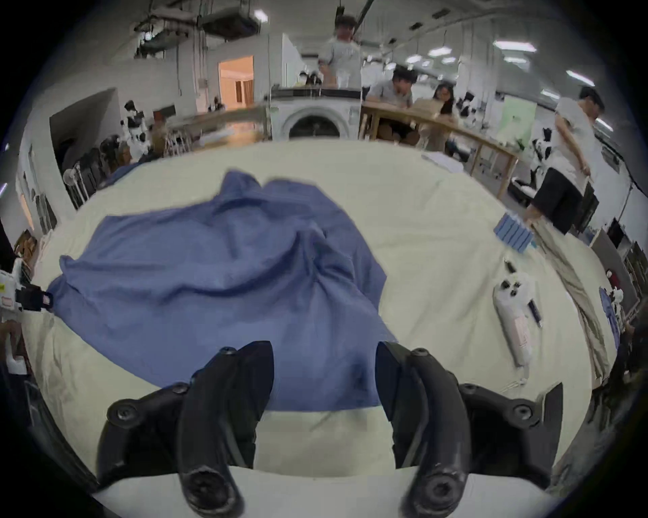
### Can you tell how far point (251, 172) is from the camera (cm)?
Looks like 43.9 centimeters.

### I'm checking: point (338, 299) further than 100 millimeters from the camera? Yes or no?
yes

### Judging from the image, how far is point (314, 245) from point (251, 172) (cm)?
roughly 35.0 centimeters

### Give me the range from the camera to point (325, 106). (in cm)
Around 95.3 centimeters.

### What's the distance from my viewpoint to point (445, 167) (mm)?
Approximately 574 millimeters.

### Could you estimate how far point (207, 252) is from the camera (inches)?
Approximately 9.0 inches.

